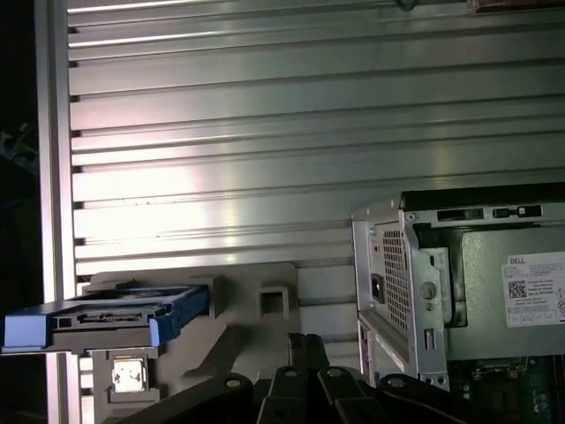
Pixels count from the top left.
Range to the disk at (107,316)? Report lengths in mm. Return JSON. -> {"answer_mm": 217}
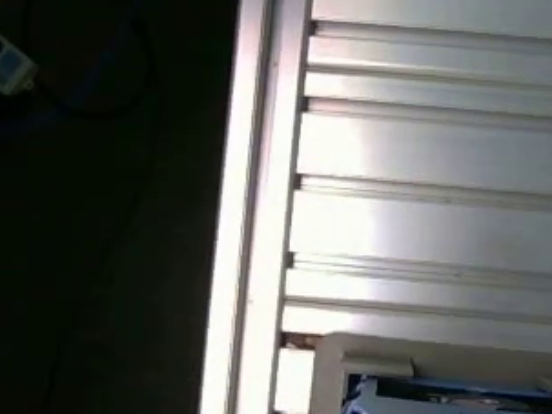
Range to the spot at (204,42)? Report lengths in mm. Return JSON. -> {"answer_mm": 1263}
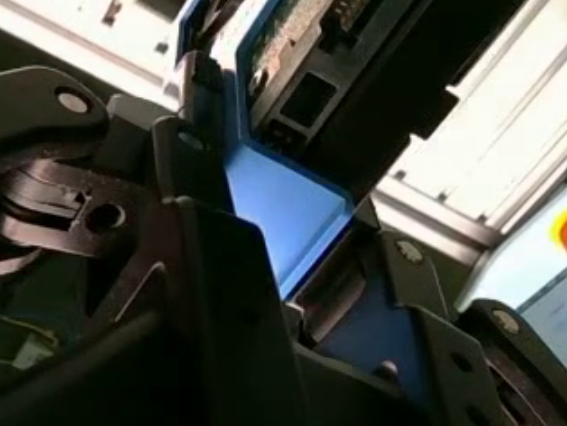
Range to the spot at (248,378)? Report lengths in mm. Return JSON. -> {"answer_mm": 76}
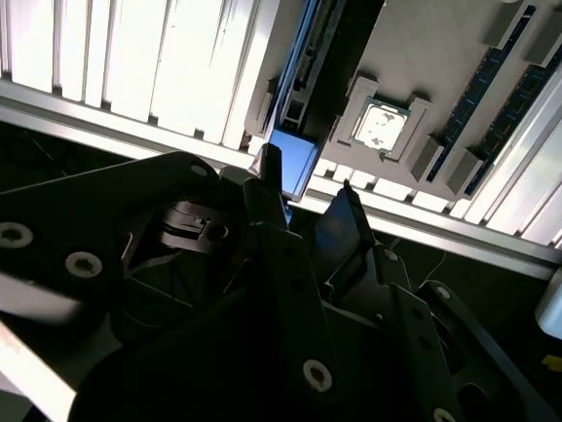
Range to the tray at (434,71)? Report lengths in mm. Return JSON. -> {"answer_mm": 295}
